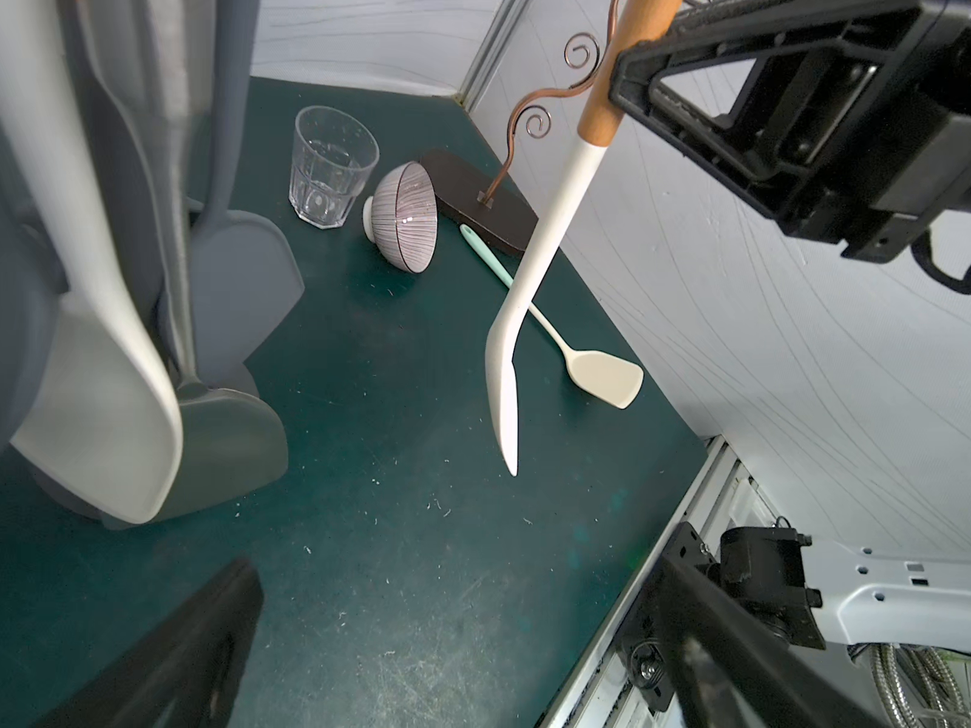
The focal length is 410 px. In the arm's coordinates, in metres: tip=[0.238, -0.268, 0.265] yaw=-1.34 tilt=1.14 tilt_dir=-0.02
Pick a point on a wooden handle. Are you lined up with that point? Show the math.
Wooden handle: pixel (598, 114)
Going straight down, the gripper lands at: (282, 630)
Error right in the picture ~ 0.030 m
Error up in the picture ~ 0.136 m
Picture right, in the arm's axes = (cos(yaw), sin(yaw)) = (cos(-1.34), sin(-1.34)) = (0.229, -0.973)
Picture up, in the arm's axes = (-sin(yaw), cos(yaw)) = (0.973, 0.229)
Move = error right * picture right + error up * picture up = 0.030 * (0.229, -0.973) + 0.136 * (0.973, 0.229) = (0.139, 0.002) m
Goal = tip + move = (0.238, -0.268) + (0.139, 0.002) = (0.377, -0.266) m
Length of the move = sqrt(0.139**2 + 0.002**2) = 0.139 m
Lined up (within 0.02 m)? 0.139 >= 0.02, so no
